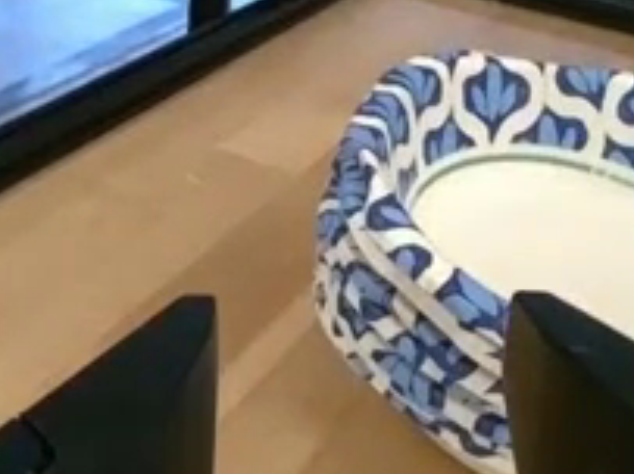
Which one is more in the foreground, point (398, 126) or point (282, 257)?
Answer: Point (398, 126).
Which one is more in the foreground, point (588, 157) or point (435, 363)?
Answer: Point (435, 363).
Which one is more in the foreground, point (288, 120) or point (566, 141)?
Answer: Point (566, 141).
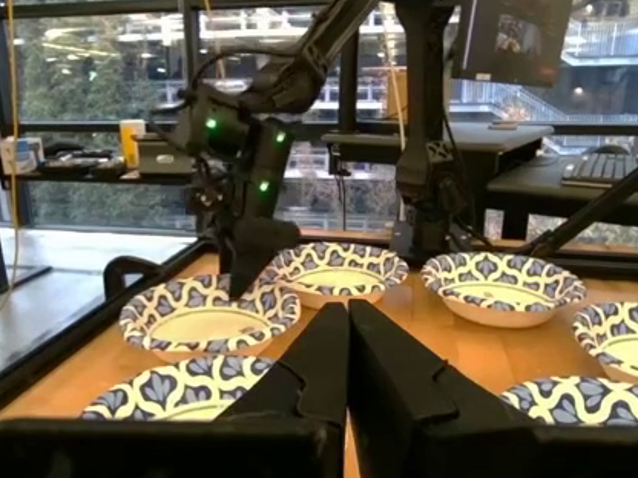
Which one is more in the foreground, point (149, 164) or point (532, 181)?
Answer: Point (532, 181).
Which one is more in the foreground, point (229, 29) or point (417, 221)?
Answer: Point (417, 221).
Which one is more in the foreground, point (562, 325) or point (135, 242)?
Answer: Point (562, 325).
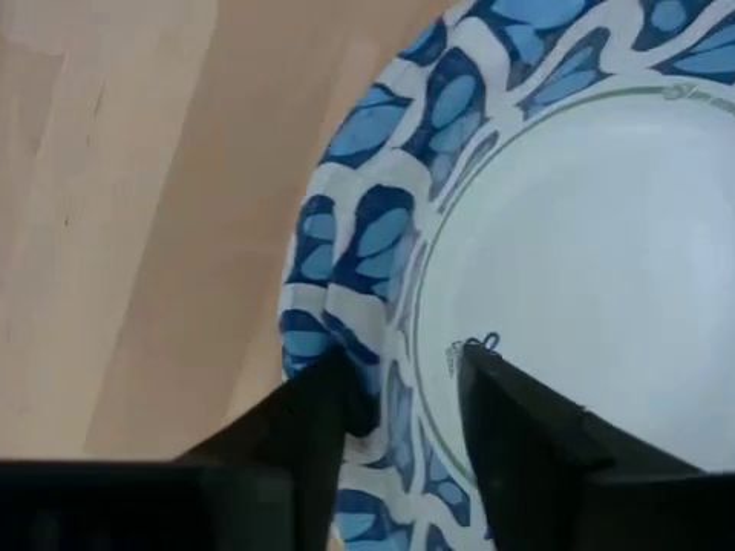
Which one is more in the foreground, point (660, 329) or point (193, 369)?
Answer: Point (660, 329).
Which one is more in the foreground, point (161, 187) or point (659, 410)?
Answer: Point (659, 410).
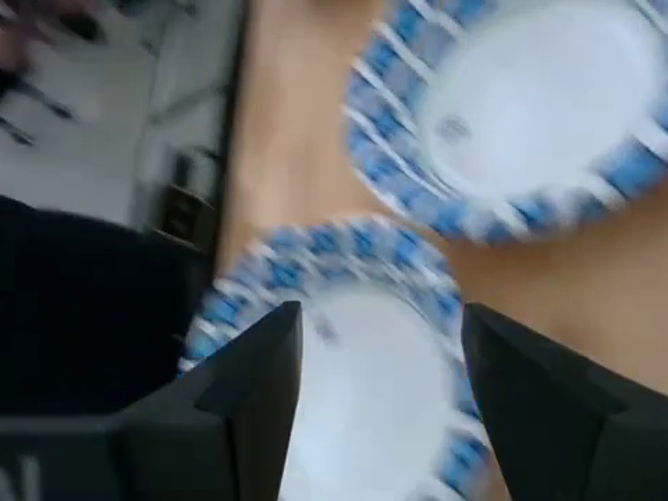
Which one is more in the foreground, point (31, 163) or point (336, 92)?
Answer: Point (336, 92).
Which one is more in the foreground, point (73, 194) or point (517, 42)?
Answer: Point (517, 42).
